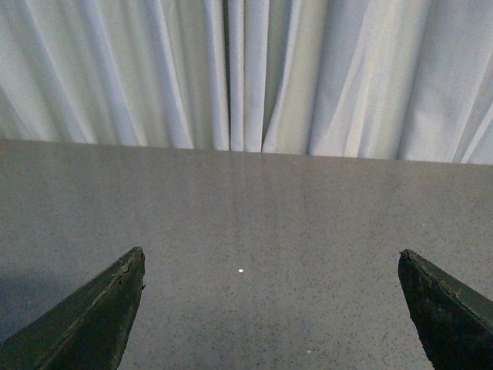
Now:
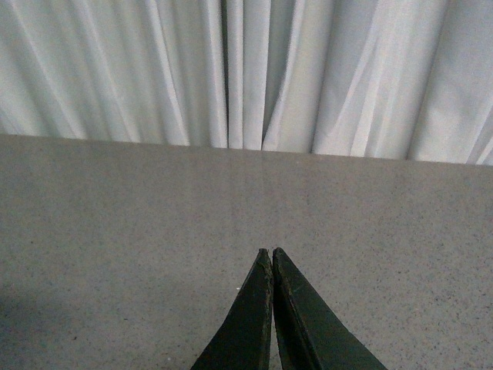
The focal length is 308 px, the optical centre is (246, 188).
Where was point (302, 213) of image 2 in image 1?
[299, 207]
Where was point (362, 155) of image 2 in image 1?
[355, 156]
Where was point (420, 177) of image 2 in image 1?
[409, 175]
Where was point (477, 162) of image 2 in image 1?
[461, 161]
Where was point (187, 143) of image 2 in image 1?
[192, 147]
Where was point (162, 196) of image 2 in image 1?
[170, 193]
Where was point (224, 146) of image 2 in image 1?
[226, 149]
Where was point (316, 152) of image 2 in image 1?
[313, 153]
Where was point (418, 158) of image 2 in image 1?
[407, 158]
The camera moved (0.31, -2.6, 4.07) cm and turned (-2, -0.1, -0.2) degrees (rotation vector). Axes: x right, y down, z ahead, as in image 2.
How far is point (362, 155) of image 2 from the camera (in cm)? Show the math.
Match in image 1: (355, 156)
Lens distortion: small
Without the rotation = (355, 156) rotated by (2, 0.1, 0.2) degrees = (356, 145)
Parallax in y = 145 - 155 = -10 px
Pixels from centre = 145 - 188 = -43 px
Depth = (focal length × move down - pixels from centre × move ahead) / parallax = (308 × (-2.6) - (-43) × 4.07) / (-10) = (-800.8 - (-175.01)) / (-10) = -625.79 / (-10) = 62.6 cm
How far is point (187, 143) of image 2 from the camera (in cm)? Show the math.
Match in image 1: (192, 147)
Lens distortion: small
Without the rotation = (192, 147) rotated by (2, 0.1, 0.2) degrees = (192, 136)
Parallax in y = 136 - 143 = -7 px, too small to triangulate
Estimated depth ≈ 68.7 cm
